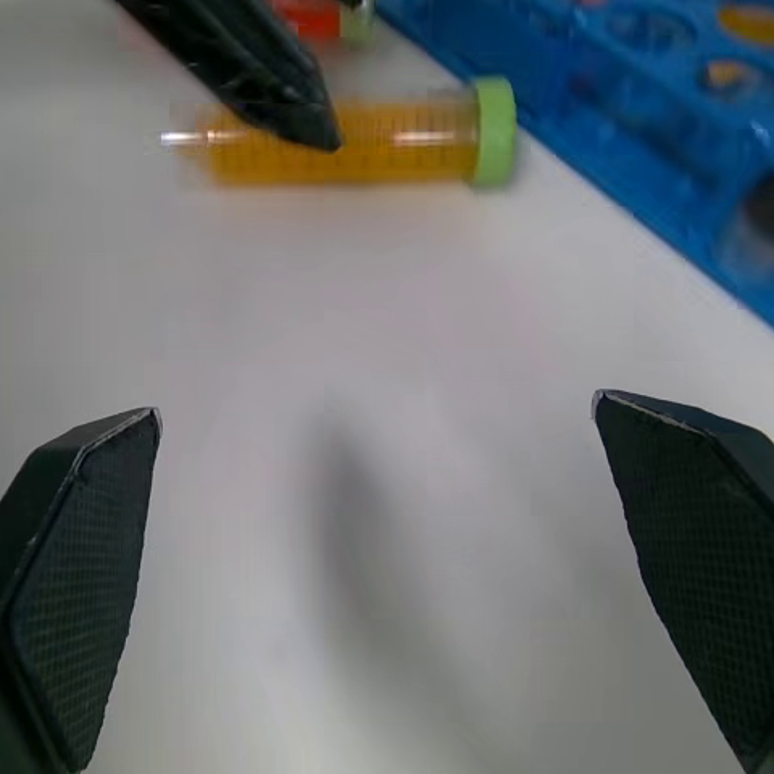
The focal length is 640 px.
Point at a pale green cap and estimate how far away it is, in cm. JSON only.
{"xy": [497, 113], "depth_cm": 21.2}
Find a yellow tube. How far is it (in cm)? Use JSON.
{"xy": [450, 136], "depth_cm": 21.4}
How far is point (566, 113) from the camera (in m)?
0.237
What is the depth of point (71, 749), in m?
0.065
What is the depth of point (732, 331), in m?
0.196
